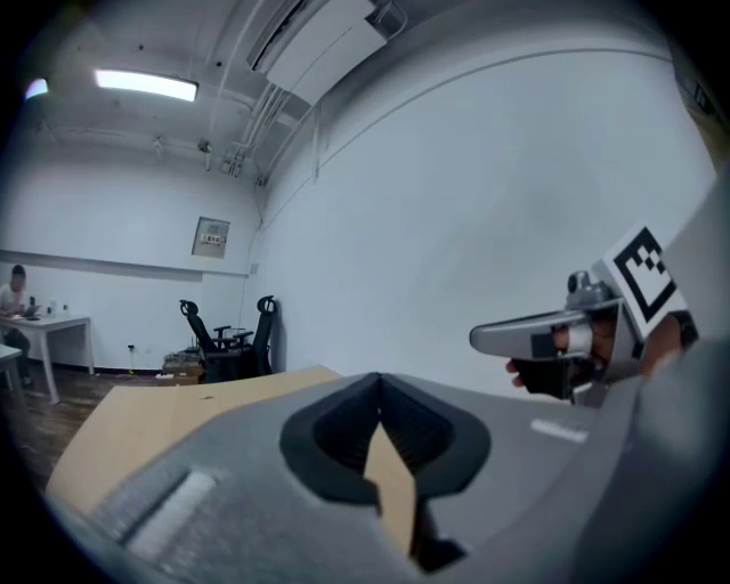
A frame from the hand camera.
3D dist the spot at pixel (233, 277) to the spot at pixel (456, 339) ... 272.7 cm
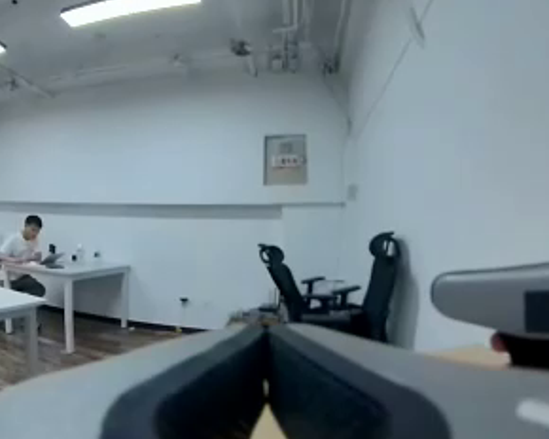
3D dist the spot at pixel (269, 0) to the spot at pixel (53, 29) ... 234.3 cm
